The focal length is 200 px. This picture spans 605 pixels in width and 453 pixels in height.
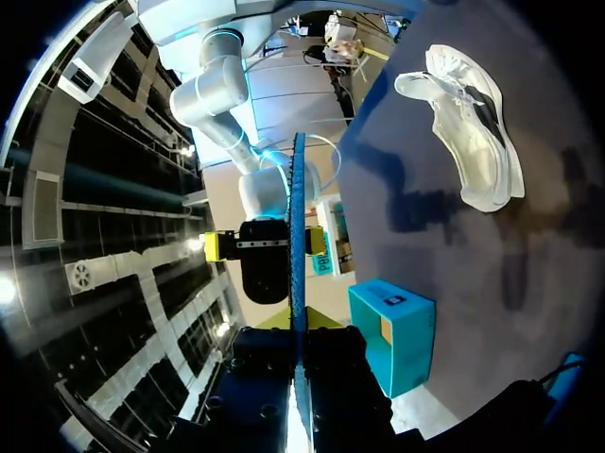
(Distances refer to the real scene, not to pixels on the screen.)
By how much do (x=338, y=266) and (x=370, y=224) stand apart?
3.697 ft

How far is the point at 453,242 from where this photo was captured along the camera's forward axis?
33.4 centimetres

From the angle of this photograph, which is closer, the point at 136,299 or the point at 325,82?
the point at 325,82

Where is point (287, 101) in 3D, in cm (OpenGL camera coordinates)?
(-16.0, 161.3, -210.1)

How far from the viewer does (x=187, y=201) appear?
5.846 meters

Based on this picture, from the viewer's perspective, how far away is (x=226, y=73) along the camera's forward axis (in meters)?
0.314

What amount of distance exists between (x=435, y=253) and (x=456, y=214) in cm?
12.4

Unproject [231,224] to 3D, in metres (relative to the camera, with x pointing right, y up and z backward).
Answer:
(-0.810, 0.083, -2.230)

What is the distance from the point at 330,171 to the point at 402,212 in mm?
1814

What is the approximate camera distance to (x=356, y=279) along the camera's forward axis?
3.394 ft

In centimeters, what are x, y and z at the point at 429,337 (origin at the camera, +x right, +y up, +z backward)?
(34.8, -28.7, -40.0)

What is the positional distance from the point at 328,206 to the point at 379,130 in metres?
1.312

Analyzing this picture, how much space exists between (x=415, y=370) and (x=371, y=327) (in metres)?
0.368

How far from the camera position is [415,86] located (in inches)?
6.84

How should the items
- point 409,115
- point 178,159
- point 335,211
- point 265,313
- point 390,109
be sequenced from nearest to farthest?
point 409,115 → point 390,109 → point 335,211 → point 265,313 → point 178,159

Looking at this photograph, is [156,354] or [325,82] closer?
[325,82]

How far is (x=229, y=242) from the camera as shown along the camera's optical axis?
0.766ft

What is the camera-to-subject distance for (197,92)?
0.313 metres

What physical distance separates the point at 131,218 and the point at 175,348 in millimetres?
3733

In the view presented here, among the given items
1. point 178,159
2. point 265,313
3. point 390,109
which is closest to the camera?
point 390,109

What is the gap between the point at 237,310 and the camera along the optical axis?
738.0 centimetres

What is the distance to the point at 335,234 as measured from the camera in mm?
2008

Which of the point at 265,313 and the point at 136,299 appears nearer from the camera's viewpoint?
the point at 265,313
